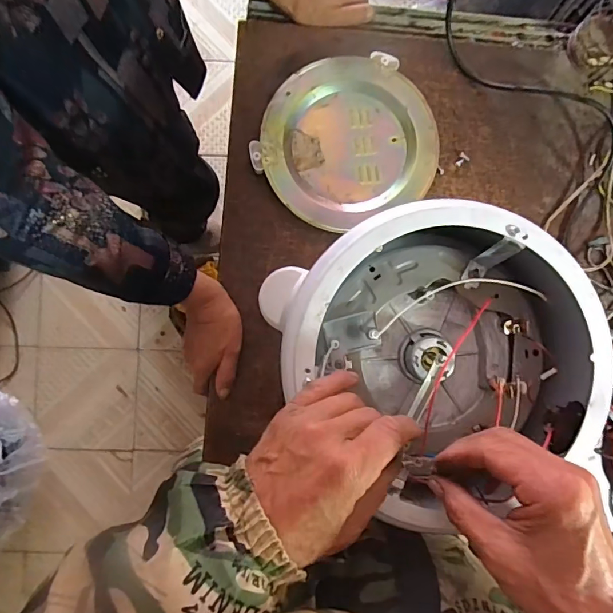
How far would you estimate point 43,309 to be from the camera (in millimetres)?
1135

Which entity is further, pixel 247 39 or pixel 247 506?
pixel 247 39

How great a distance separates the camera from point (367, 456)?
254mm

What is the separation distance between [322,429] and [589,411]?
21.3 centimetres

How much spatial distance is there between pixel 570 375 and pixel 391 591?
227mm

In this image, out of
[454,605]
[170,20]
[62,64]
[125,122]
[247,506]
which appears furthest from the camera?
[170,20]

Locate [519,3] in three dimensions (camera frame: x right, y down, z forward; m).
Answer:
(0.410, -0.584, 0.847)

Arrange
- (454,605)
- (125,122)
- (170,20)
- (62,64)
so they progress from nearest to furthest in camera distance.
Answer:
1. (454,605)
2. (62,64)
3. (125,122)
4. (170,20)

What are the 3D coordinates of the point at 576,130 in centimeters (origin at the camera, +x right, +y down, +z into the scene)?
(32.9, -21.5, 53.7)

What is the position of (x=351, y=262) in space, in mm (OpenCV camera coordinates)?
(33, -32, 323)

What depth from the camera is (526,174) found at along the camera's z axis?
0.535 metres

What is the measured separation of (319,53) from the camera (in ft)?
1.736

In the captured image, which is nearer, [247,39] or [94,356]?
[247,39]

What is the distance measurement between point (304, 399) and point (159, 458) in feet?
3.461

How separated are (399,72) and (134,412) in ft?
3.443

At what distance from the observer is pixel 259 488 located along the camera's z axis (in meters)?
0.262

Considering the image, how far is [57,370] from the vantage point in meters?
1.148

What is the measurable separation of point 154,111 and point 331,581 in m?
0.493

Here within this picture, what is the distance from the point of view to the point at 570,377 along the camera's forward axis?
1.230 ft

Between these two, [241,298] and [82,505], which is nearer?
[241,298]

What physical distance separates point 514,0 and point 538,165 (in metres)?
0.549

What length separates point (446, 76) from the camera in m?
0.527

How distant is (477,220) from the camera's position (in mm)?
329
